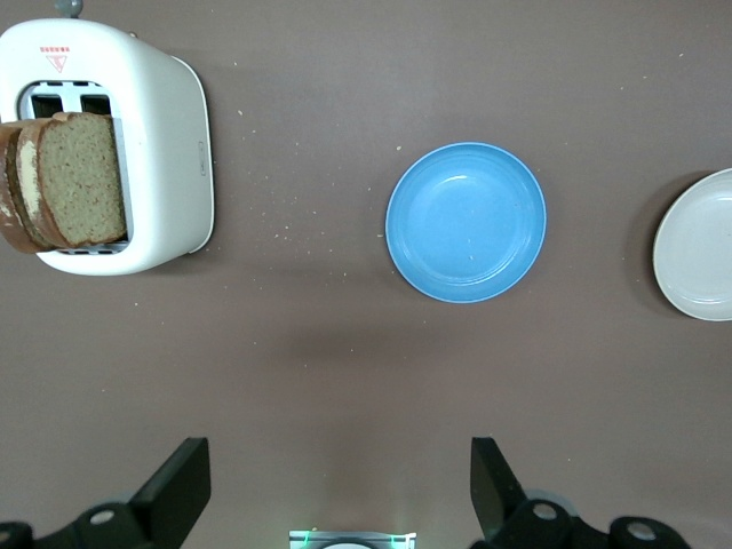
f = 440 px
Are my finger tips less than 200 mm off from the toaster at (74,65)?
No
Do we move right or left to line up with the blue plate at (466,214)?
Right
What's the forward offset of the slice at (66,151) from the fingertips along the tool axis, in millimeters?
194 mm
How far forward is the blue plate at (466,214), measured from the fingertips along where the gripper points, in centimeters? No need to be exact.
41 cm
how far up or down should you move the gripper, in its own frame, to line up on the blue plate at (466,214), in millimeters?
Up by 109 mm
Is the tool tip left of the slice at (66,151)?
No
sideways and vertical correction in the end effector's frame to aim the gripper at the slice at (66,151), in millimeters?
Left by 228 mm and up by 146 mm
